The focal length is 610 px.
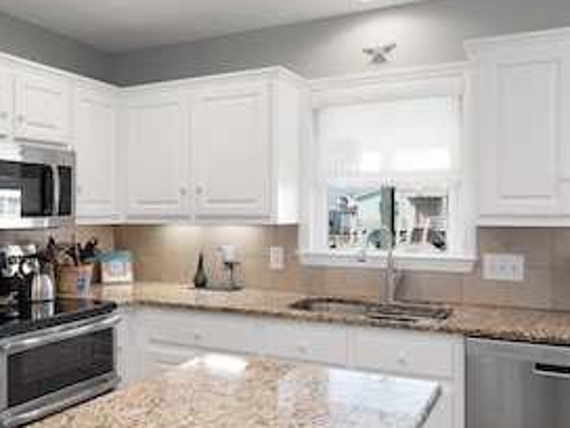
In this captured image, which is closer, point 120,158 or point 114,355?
point 114,355

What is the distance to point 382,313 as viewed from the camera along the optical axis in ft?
10.6

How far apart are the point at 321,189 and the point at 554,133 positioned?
1.33 meters

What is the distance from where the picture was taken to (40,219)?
3.02 meters

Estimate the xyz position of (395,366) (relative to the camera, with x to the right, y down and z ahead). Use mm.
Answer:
(471, 674, 2776)

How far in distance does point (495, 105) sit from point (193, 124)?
1619 mm

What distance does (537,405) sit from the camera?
254 centimetres

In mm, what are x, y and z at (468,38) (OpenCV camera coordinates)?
(918, -895, 3296)

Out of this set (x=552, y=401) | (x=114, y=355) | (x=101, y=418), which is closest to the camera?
(x=101, y=418)

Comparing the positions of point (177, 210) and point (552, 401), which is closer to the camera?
point (552, 401)

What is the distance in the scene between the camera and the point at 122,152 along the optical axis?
3.77 metres

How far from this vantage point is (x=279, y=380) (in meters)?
1.71

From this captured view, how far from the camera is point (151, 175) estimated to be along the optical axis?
3.70 metres

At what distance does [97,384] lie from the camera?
2.96 meters

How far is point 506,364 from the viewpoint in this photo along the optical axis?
2.59m

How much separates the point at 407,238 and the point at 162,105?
5.34ft

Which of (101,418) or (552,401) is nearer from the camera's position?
(101,418)

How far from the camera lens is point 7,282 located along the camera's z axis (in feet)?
10.2

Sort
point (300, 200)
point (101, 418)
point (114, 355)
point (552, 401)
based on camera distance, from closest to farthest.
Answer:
point (101, 418) → point (552, 401) → point (114, 355) → point (300, 200)

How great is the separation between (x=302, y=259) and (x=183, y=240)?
0.85 meters

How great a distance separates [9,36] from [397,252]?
2521mm

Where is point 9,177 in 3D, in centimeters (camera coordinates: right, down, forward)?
(-134, -18, 283)

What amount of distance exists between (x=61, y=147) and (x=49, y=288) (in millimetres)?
772
